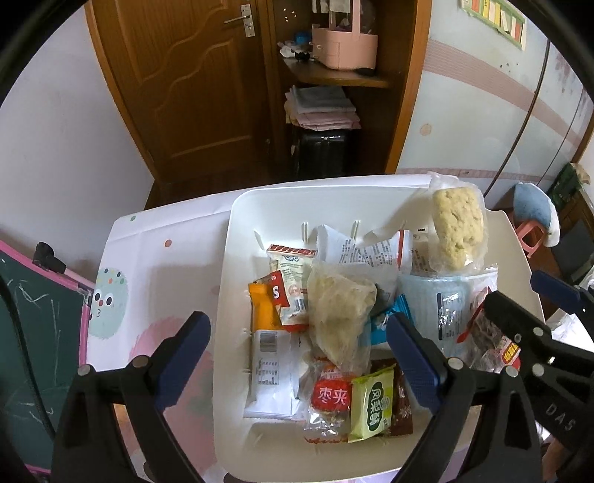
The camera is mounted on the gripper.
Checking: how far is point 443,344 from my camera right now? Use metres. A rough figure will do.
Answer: 0.16 metres
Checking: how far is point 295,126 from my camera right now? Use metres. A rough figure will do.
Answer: 0.92 metres
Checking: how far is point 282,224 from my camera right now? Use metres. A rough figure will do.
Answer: 0.25 metres
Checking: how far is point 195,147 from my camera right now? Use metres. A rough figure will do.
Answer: 1.21 metres
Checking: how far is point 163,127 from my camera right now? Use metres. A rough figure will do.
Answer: 1.03 metres
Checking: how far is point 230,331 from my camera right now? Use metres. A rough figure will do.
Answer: 0.17 metres
